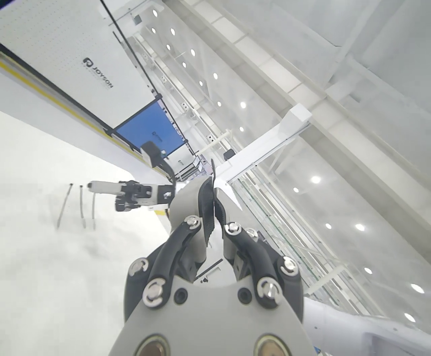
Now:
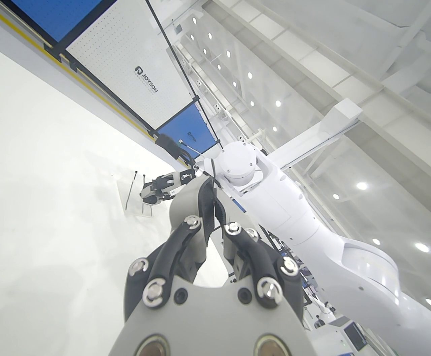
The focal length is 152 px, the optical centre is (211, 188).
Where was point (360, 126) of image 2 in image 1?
[311, 128]
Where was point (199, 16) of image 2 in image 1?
[160, 9]
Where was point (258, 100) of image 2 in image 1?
[225, 101]
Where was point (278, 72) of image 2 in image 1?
[241, 75]
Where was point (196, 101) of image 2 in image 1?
[159, 100]
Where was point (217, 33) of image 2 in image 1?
[180, 30]
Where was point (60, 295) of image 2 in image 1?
out of view
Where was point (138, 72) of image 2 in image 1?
[88, 64]
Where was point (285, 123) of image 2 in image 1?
[250, 124]
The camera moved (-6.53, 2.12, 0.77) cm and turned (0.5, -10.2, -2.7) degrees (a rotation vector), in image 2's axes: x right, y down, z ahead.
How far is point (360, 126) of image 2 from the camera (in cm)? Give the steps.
Same point in image 1: (311, 128)
Lens distortion: small
With the camera's turn undone = (311, 128) rotated by (-0.5, 10.2, 2.7) degrees = (358, 127)
Parallax in x = 358 - 360 = -2 px, too small to triangulate
Estimated depth ≈ 261.8 cm
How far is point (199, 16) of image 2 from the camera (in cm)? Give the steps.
Same point in image 1: (160, 9)
Lens distortion: too large to triangulate
Estimated depth ≈ 445.8 cm
